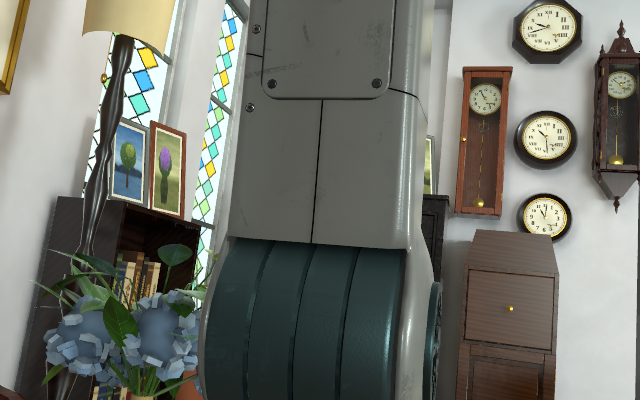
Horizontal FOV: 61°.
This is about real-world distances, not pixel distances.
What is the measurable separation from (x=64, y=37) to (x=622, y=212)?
2.475 meters

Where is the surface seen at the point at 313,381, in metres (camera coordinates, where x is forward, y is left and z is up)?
(0.203, 0.002, -0.068)

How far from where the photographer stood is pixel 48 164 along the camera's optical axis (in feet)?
5.503

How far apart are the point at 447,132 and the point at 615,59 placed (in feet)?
2.779

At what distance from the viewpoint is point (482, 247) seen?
2353 mm

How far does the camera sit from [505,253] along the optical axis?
2.324 m

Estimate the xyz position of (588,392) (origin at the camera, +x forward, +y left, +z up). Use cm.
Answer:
(248.6, -122.4, -87.8)

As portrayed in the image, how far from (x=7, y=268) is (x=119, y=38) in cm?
73.5

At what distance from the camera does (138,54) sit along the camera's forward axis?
2224mm

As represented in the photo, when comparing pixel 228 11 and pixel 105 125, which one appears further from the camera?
pixel 228 11

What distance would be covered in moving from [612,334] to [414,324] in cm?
270.8

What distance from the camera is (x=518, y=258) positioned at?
230.7 cm

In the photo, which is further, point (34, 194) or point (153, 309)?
point (34, 194)

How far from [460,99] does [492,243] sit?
0.912 metres

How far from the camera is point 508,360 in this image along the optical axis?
2.221 meters

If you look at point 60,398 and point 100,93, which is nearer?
point 60,398

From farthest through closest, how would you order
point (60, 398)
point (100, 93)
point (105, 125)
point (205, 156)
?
point (205, 156) > point (100, 93) > point (105, 125) > point (60, 398)

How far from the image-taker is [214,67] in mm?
2668

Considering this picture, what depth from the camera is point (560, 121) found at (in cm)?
268.4

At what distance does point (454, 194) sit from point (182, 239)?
143.2 cm

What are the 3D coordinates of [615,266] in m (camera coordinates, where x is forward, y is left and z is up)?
(2.557, -1.386, -0.312)

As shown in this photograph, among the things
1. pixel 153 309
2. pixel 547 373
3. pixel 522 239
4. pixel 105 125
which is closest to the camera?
pixel 153 309

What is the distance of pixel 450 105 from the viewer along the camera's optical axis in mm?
2910
